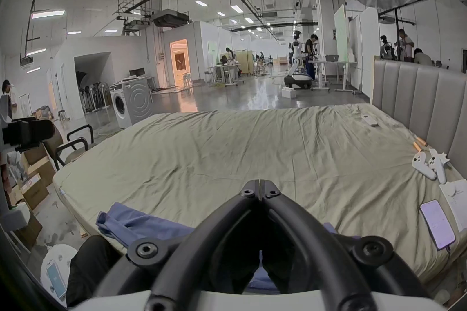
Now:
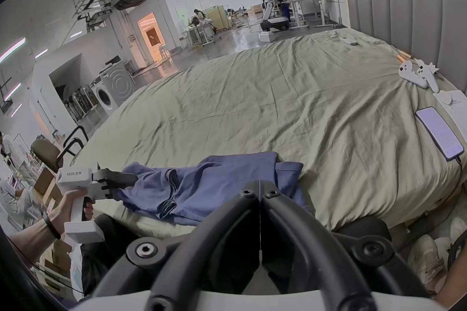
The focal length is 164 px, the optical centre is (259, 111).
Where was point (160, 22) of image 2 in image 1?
[190, 50]
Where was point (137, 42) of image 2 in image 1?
[164, 62]
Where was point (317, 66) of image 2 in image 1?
[338, 147]
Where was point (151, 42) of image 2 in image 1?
[177, 66]
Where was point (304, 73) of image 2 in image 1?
[324, 153]
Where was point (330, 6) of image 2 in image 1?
[353, 72]
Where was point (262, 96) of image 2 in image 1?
[283, 170]
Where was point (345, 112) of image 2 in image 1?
[357, 203]
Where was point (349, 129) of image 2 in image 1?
[358, 220]
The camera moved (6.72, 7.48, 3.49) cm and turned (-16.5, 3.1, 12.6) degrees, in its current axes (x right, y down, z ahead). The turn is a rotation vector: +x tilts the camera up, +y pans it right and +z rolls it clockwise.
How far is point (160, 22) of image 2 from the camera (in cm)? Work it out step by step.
Match in image 1: (190, 50)
Lens distortion: too large to triangulate
Depth ≈ 569.0 cm
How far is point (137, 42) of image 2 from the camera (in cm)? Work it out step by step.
Match in image 1: (164, 62)
Lens distortion: too large to triangulate
Depth ≈ 588.2 cm
